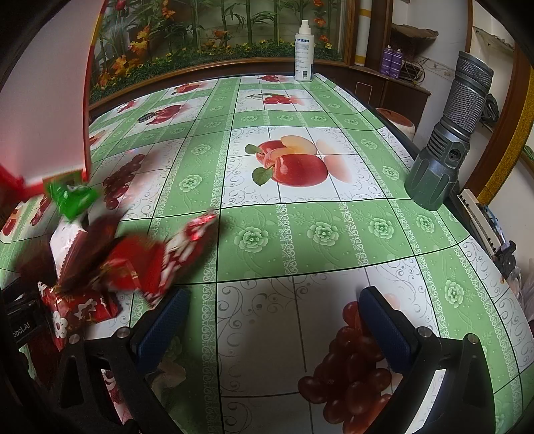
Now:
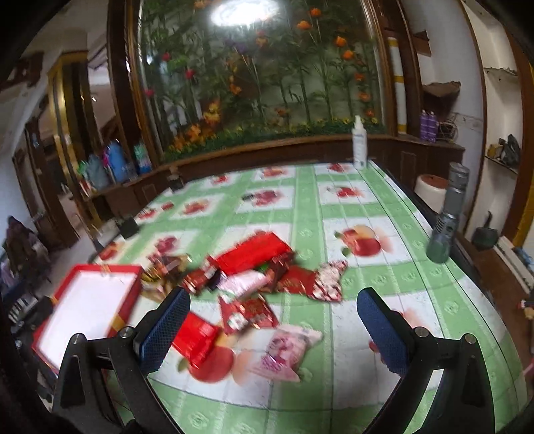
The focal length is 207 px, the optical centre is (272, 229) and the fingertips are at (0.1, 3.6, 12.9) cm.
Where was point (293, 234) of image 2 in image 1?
[180, 153]
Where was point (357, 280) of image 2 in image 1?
[277, 232]
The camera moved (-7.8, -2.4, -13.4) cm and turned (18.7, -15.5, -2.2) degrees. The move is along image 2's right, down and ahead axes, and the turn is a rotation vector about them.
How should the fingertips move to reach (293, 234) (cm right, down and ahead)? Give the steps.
In image 1: (180, 153)
Lens distortion: too large to triangulate
Depth by eye ≈ 37.5 cm
Right of the camera = (x - centre x) × depth / focal length = (293 - 272) × 37.5 / 207 = 3.8 cm
Down from the camera = (y - centre y) × depth / focal length = (234 - 229) × 37.5 / 207 = 0.9 cm
Offset = (right, down, depth) - fingertips = (3.8, 0.9, 37.5) - (0.1, 3.6, 12.9) = (3.7, -2.7, 24.6) cm
If I closed now, would that point be between the fingertips? no
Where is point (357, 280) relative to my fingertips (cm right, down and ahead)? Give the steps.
In image 1: (277, 232)
Lens distortion: too large to triangulate
Depth by eye ≈ 26.0 cm
Right of the camera ≈ 11.7 cm
Down from the camera ≈ 6.9 cm
Offset = (right, down, depth) - fingertips = (11.7, 6.9, 26.0) - (0.1, 3.6, 12.9) = (11.6, 3.3, 13.1) cm
If I closed now, would that point be between the fingertips? no
